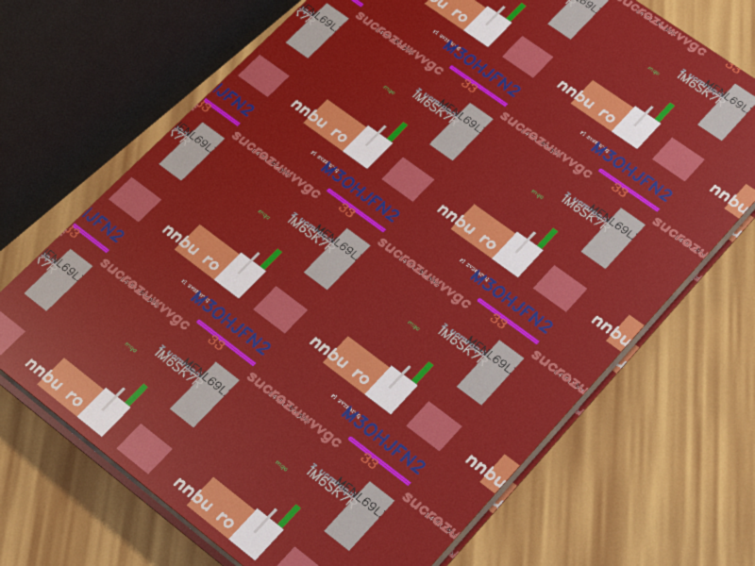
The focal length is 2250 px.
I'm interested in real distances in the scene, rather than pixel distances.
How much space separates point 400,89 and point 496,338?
0.271 ft

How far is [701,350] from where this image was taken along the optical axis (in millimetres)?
609

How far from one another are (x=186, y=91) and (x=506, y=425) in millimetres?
143

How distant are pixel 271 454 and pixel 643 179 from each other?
0.130m

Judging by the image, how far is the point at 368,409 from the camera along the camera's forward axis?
586 millimetres

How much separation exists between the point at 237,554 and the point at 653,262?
0.452 feet

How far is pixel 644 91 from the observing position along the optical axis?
63.3cm

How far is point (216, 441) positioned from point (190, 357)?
2.6 centimetres

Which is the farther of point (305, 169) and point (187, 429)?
point (305, 169)

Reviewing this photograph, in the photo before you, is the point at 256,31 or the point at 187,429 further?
the point at 256,31

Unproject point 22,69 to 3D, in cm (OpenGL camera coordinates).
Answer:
(-9.0, 5.4, -57.3)

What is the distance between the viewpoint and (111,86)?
24.13 inches

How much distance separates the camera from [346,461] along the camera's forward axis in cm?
57.9

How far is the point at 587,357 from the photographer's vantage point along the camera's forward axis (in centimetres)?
59.3

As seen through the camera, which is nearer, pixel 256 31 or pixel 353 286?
pixel 353 286

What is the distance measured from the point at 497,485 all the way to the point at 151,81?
0.152m

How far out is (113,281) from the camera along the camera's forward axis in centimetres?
60.4

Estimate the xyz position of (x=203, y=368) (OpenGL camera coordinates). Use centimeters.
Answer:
(-4.6, -2.2, -59.2)

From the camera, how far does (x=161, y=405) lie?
1.925 feet

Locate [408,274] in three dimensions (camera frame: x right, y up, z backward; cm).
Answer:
(0.8, 0.2, -60.5)

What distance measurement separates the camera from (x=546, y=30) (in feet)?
2.109
